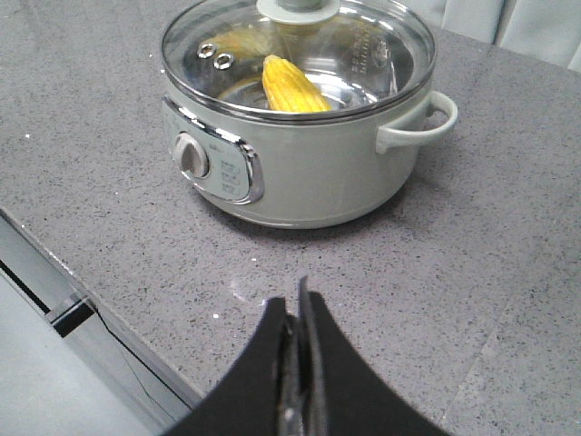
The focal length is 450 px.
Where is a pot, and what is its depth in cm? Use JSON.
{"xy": [275, 168], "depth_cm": 34.3}
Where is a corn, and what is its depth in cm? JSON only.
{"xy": [289, 90], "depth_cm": 42.7}
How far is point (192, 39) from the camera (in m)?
0.423
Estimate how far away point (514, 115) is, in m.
0.553
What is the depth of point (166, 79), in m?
0.376
